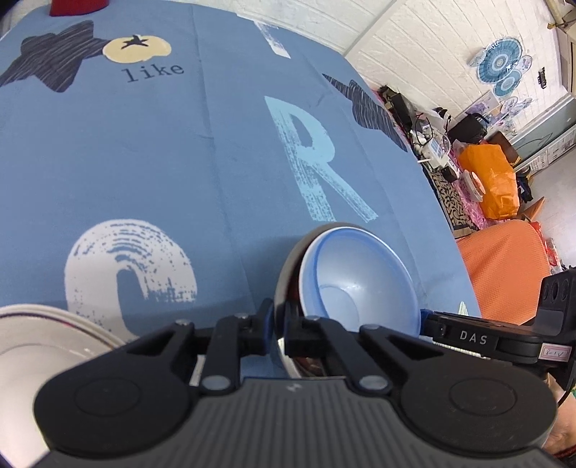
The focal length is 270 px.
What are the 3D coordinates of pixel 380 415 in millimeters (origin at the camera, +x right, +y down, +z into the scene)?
(18, 38, 47)

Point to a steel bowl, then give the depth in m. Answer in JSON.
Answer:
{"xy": [288, 273], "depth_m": 0.153}

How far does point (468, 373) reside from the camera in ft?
0.180

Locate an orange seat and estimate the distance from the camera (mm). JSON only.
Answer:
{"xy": [503, 273], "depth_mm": 717}

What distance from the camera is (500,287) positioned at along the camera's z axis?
716 millimetres

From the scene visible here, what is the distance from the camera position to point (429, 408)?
4.6 cm

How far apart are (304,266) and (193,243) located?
105 millimetres

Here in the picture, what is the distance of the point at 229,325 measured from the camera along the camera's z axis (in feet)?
0.311

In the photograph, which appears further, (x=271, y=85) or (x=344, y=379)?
(x=271, y=85)

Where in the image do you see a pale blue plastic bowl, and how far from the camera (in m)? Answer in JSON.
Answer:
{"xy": [360, 284], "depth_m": 0.203}

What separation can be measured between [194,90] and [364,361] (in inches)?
13.37

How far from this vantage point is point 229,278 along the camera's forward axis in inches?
8.34

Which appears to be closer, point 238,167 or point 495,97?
point 238,167

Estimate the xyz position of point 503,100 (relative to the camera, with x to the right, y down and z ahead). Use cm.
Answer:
(121.6, -81.9, 107.0)

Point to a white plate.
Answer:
(39, 345)

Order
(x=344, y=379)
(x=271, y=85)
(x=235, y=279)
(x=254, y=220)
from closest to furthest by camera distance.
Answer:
(x=344, y=379) < (x=235, y=279) < (x=254, y=220) < (x=271, y=85)

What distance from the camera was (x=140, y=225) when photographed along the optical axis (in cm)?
18.7

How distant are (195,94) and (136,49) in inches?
5.69

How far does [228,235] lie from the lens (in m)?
0.228

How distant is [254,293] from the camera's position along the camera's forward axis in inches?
8.57

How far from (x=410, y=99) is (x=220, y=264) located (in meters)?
1.145

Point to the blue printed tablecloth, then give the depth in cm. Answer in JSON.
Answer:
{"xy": [180, 151], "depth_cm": 23.6}
